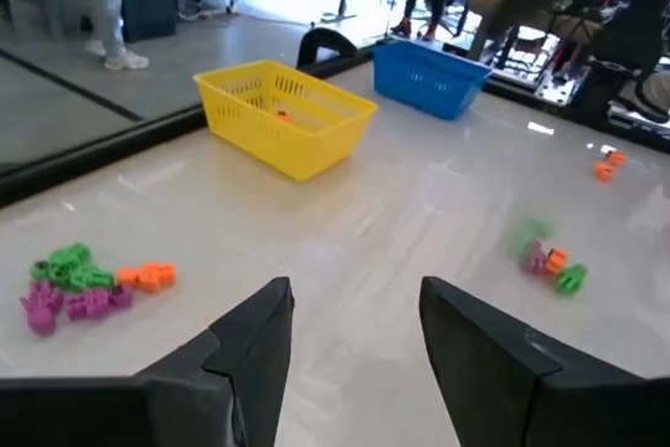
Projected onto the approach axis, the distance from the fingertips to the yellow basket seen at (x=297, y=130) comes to 26 cm.
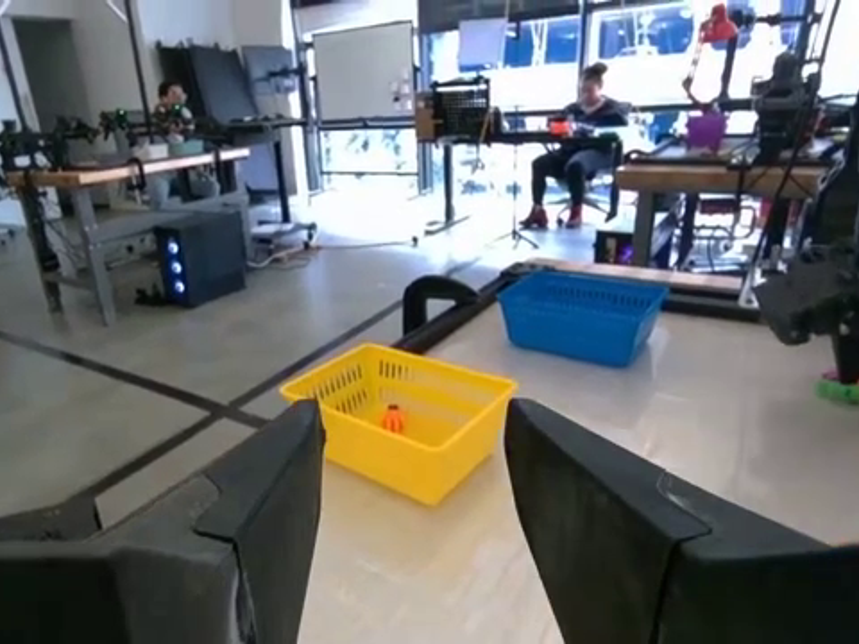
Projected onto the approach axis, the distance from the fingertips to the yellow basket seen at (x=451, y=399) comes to 34 cm.
